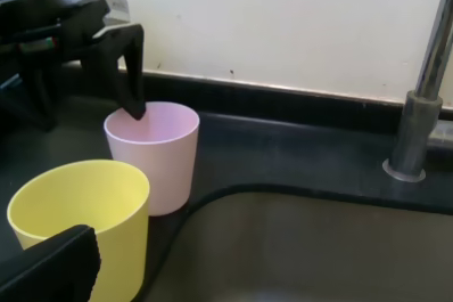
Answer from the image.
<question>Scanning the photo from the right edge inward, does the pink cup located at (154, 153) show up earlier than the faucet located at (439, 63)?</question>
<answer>no</answer>
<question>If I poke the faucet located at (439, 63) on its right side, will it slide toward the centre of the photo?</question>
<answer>yes</answer>
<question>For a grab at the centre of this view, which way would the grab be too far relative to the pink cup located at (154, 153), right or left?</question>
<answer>right</answer>
